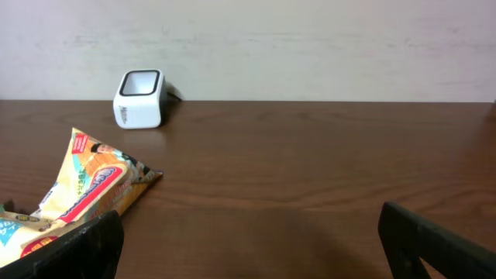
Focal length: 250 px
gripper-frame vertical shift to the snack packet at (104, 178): down: 9.1 centimetres
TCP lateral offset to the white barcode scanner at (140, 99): left: 19.8 centimetres
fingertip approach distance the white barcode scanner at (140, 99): 38.0 centimetres
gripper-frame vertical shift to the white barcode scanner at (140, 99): down: 5.6 centimetres
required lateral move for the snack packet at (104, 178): left
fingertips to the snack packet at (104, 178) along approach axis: 17.0 centimetres
